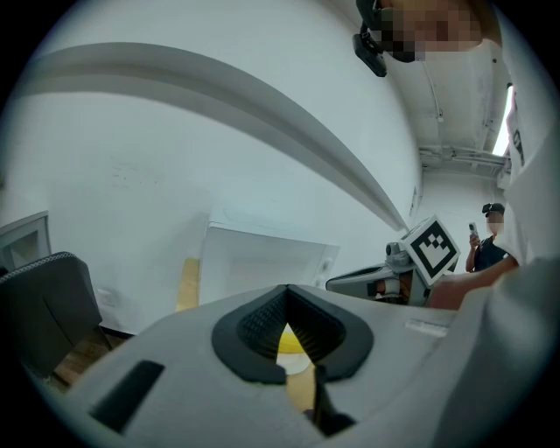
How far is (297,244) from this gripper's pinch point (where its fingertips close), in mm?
262

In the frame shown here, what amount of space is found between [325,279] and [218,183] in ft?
1.932

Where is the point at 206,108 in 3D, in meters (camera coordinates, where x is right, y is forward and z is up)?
(-0.312, 0.405, 0.476)

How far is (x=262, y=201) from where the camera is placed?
634 millimetres

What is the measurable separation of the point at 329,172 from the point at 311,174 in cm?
16.6

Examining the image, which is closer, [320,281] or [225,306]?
[225,306]

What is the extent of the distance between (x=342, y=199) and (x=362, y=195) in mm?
327

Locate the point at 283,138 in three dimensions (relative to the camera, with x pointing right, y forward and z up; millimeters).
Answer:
(7, 606, 429)

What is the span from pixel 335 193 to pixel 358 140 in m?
0.382

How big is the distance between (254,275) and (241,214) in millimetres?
339

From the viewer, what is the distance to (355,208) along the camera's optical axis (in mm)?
1070

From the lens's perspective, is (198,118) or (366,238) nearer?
(198,118)

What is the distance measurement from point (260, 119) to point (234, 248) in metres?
0.598

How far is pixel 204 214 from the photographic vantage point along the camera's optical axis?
51.0 cm

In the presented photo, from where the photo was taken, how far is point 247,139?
1.724ft

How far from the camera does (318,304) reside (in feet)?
0.249

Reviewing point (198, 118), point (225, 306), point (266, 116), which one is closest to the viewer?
point (225, 306)

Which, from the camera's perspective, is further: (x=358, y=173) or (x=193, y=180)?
(x=358, y=173)

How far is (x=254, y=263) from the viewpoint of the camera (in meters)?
0.315

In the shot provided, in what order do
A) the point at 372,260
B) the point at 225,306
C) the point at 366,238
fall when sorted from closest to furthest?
the point at 225,306 < the point at 366,238 < the point at 372,260

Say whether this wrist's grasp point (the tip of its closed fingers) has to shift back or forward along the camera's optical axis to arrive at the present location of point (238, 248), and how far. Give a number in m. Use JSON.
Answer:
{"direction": "forward", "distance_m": 0.173}

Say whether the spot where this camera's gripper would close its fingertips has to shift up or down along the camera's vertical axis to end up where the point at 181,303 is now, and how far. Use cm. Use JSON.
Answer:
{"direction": "down", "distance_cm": 17.5}

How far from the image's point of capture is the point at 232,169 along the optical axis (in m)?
0.529

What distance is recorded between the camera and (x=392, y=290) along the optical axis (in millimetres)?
134

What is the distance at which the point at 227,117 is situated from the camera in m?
0.457

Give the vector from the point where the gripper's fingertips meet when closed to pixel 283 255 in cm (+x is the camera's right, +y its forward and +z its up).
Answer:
(-0.2, 24.3, -3.5)

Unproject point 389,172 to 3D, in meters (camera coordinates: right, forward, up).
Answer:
(1.004, 0.984, 0.465)
